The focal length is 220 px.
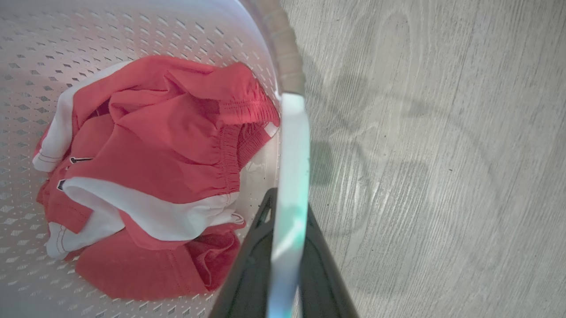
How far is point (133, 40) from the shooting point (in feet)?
0.520

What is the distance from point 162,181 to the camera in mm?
158

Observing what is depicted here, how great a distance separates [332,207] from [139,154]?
0.180 meters

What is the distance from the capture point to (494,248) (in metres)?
0.215

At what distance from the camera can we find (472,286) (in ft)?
0.729

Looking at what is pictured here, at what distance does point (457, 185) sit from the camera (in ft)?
0.696

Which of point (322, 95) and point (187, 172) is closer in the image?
point (187, 172)

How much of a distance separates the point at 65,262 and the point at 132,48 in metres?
0.193

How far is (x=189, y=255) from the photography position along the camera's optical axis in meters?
0.173

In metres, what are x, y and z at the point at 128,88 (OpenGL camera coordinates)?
(-0.123, 0.055, -0.172)

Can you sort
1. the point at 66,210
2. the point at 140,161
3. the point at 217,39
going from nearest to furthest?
the point at 217,39 < the point at 140,161 < the point at 66,210

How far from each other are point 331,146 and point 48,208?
0.879 feet

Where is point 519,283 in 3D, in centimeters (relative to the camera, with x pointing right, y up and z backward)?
(25.7, -13.7, -21.8)

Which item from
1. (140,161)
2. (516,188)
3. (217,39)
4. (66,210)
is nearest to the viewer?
(217,39)

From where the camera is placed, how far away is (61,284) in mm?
170

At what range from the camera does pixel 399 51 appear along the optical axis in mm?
203

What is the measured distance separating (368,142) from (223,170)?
5.58 inches

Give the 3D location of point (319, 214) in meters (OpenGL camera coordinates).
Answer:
(0.040, -0.061, -0.230)

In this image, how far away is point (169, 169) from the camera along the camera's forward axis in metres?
0.163

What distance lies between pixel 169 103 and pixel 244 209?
11.5cm

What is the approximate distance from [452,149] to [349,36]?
14.8cm

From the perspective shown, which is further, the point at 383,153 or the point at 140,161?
the point at 383,153

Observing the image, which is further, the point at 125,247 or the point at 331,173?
the point at 331,173
